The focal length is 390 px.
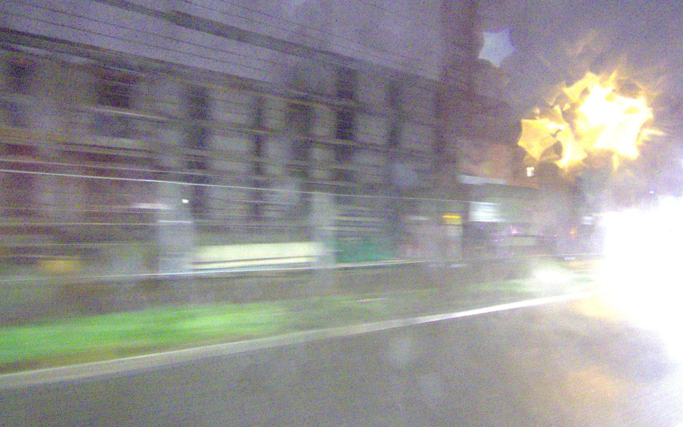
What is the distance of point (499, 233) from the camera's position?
13132 mm

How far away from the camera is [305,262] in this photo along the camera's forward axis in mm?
9698

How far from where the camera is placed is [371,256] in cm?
1228

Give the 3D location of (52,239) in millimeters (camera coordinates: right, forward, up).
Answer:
(-10655, 14807, -930)

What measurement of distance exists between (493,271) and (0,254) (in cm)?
1540

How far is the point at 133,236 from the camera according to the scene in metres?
16.1

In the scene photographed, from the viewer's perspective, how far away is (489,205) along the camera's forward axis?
12844mm

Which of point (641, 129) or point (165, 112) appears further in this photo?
point (641, 129)

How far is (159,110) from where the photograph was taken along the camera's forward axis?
15519 mm

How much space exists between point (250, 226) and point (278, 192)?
2.06m

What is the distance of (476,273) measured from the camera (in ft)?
32.5

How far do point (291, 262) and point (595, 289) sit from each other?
7228mm

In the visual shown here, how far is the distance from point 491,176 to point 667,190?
157 ft

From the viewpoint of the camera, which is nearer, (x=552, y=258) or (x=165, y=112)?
(x=552, y=258)

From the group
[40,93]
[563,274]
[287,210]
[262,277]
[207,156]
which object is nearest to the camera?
[262,277]

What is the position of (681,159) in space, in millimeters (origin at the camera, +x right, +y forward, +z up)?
(43997, 48772, 6695)

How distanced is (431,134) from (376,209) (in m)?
9.10

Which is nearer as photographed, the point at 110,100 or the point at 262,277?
the point at 262,277

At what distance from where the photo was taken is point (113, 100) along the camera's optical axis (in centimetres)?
1475

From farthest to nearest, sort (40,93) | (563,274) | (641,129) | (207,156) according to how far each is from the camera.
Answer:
(641,129) → (207,156) → (40,93) → (563,274)

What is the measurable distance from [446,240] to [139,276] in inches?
324

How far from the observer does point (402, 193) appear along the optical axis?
18.8m

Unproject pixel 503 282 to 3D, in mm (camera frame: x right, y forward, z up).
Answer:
(3730, 8810, -1521)
